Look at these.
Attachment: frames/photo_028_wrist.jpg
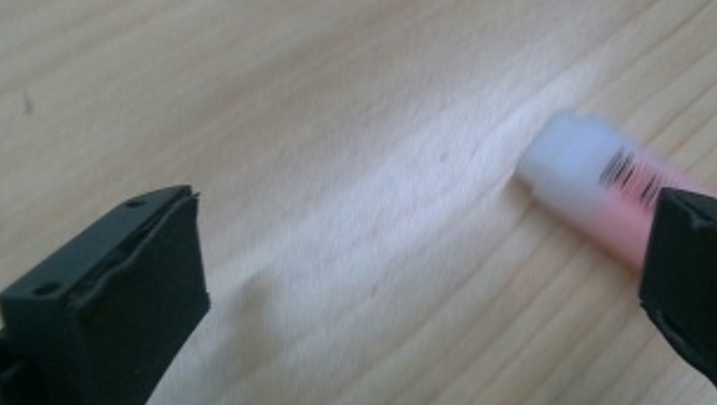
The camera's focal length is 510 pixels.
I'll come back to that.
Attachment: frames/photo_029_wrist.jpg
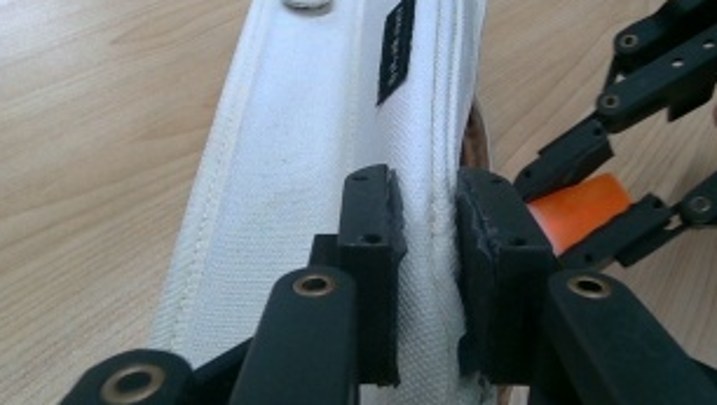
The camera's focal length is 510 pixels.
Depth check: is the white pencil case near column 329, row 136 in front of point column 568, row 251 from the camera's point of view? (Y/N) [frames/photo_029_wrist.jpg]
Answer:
N
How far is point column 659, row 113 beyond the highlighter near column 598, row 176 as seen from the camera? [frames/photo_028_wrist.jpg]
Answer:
23 millimeters
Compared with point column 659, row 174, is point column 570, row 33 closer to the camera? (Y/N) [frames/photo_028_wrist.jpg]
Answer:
N
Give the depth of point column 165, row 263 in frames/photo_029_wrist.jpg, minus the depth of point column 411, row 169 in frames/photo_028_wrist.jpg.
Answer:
54 millimeters
